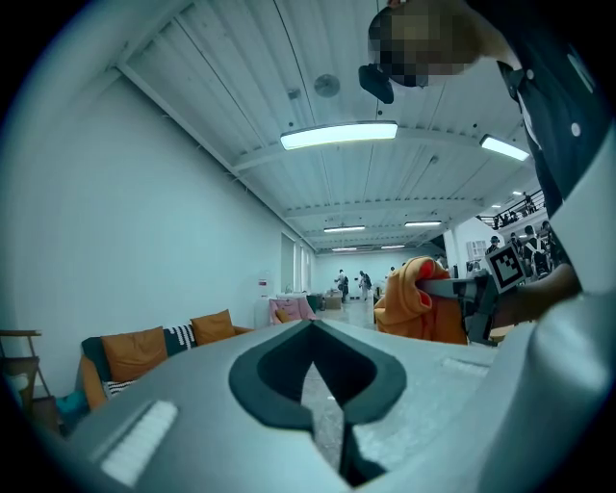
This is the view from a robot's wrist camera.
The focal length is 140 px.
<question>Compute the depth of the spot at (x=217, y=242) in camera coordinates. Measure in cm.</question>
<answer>approx. 171.6 centimetres</answer>
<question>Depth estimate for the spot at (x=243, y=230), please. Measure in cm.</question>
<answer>approx. 227.0 centimetres</answer>
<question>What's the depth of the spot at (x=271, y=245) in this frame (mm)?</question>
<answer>approx. 3231 millimetres</answer>
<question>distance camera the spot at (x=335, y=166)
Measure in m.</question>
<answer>approx. 2.082 metres</answer>
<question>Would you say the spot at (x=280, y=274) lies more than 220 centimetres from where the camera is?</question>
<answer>yes</answer>
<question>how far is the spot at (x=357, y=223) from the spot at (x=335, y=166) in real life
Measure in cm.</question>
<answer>approx. 251.7 centimetres</answer>
